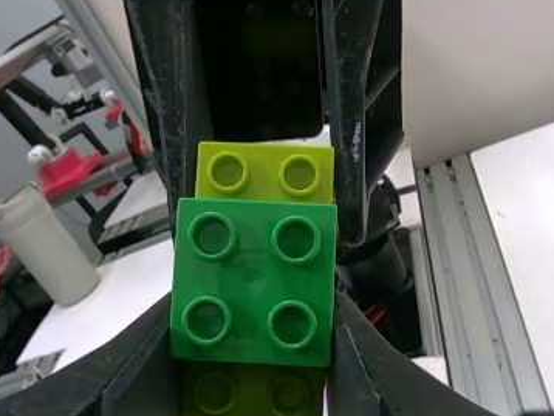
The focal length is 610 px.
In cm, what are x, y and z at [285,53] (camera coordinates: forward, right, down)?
(20.2, 0.3, -5.1)

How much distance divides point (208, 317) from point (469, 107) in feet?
2.433

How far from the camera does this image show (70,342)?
2.775 feet

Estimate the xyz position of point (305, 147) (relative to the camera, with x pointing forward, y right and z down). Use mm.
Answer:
(138, 6, -14)

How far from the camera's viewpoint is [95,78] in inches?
42.19

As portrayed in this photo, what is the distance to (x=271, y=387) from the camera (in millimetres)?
125

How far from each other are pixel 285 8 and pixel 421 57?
61.8cm

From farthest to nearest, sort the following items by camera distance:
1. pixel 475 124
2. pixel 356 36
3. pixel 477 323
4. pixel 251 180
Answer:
pixel 475 124 → pixel 477 323 → pixel 356 36 → pixel 251 180

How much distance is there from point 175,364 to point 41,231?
0.830 meters

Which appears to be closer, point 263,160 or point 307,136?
point 263,160

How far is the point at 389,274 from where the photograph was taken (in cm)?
56.7

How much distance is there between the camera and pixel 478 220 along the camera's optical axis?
0.647m

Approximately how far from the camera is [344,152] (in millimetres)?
149

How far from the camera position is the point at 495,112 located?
79.3 cm

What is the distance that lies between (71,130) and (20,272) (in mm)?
1406

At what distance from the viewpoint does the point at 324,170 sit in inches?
5.40

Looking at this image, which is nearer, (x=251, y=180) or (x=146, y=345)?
(x=146, y=345)

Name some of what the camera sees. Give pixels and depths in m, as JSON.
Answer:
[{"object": "dark green lego", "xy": [251, 280], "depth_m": 0.121}]
